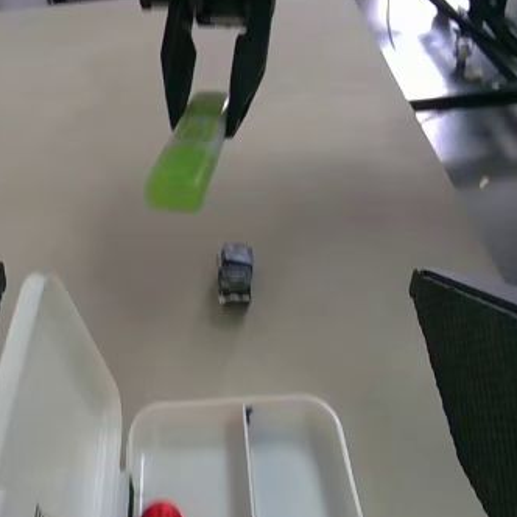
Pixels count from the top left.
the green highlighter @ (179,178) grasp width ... 0.024 meters
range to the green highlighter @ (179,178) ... 0.273 meters
